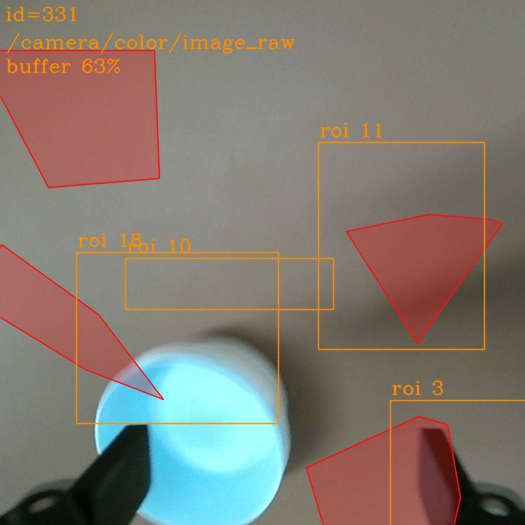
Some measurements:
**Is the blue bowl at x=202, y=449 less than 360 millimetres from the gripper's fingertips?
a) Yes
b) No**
a) Yes

